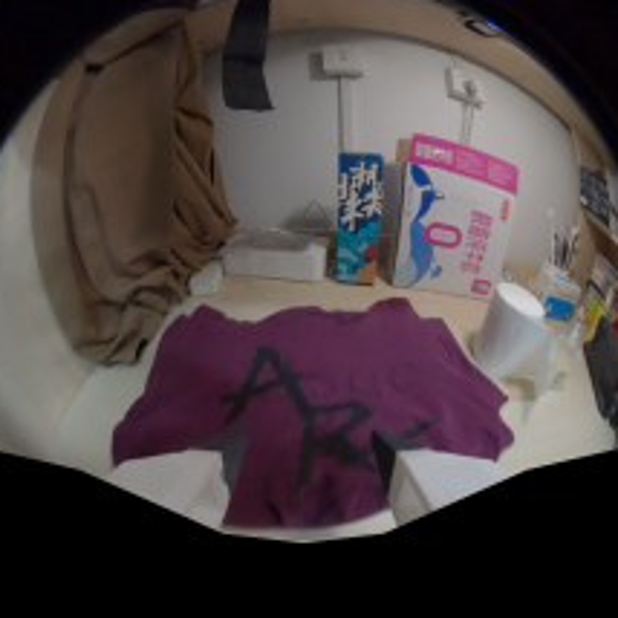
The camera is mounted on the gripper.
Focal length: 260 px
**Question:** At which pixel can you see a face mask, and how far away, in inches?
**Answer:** The camera can't see the face mask from here.

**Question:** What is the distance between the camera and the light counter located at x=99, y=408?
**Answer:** Around 8.4 in.

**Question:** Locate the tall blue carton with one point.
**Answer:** x=359, y=215

